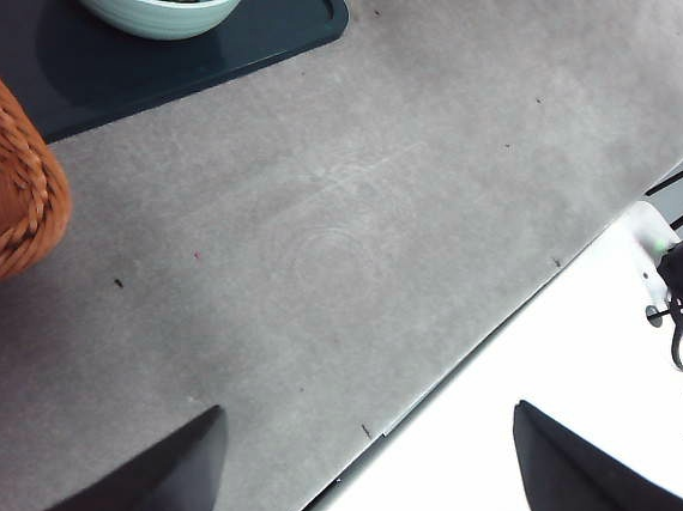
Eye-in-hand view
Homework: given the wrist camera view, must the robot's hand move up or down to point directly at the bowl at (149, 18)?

Up.

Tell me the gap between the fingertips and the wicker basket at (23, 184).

7.5 inches.

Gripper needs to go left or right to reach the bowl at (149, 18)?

Left.

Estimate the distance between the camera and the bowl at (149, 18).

12.0 inches.

